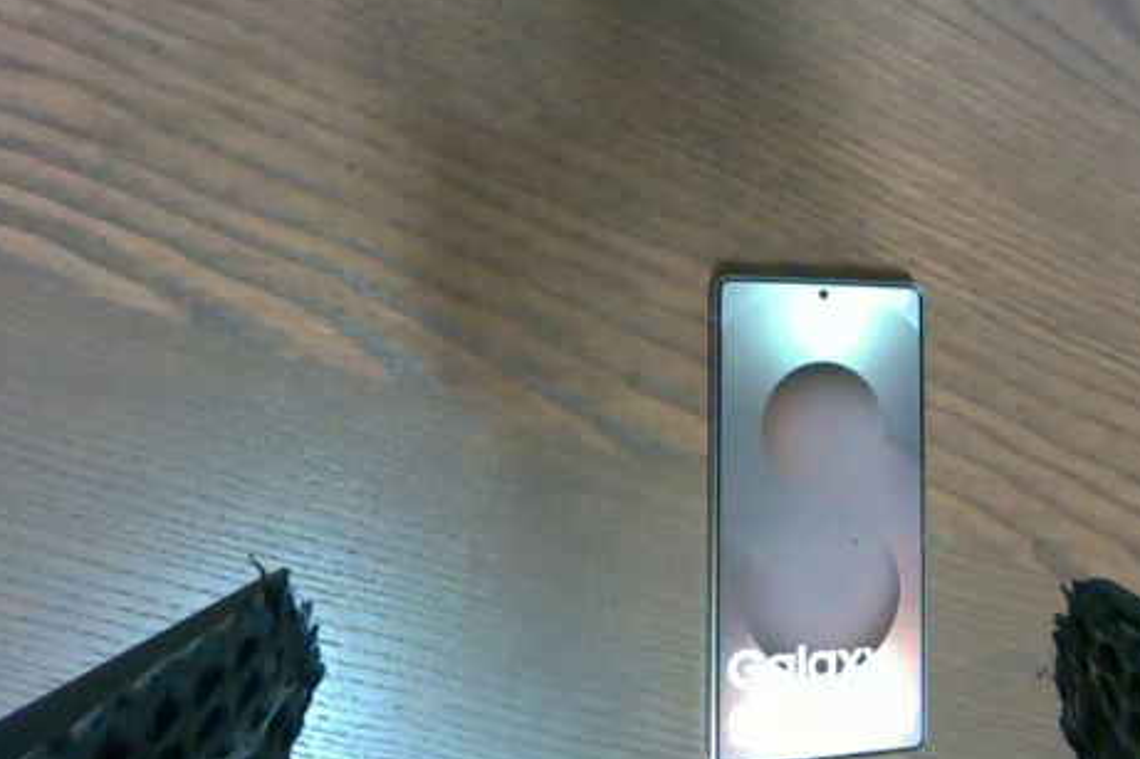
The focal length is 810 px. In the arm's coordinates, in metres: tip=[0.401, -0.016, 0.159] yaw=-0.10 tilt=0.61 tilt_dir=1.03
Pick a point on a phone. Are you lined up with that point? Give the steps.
Phone: pixel (817, 362)
Going straight down, the gripper lands at: (510, 498)
Error right in the picture ≈ 0.100 m
Error up in the picture ≈ 0.046 m
Picture right, in the arm's axes = (cos(yaw), sin(yaw)) = (cos(-0.10), sin(-0.10)) = (0.995, -0.100)
Picture up, in the arm's axes = (-sin(yaw), cos(yaw)) = (0.100, 0.995)
Move = error right × picture right + error up × picture up = 0.100 × (0.995, -0.100) + 0.046 × (0.100, 0.995) = (0.104, 0.036) m
Goal = tip + move = (0.401, -0.016) + (0.104, 0.036) = (0.505, 0.020) m
Distance to move = √(0.104² + 0.036²) = 0.110 m
Lined up (within 0.02 m)? 0.110 ≥ 0.02, so no
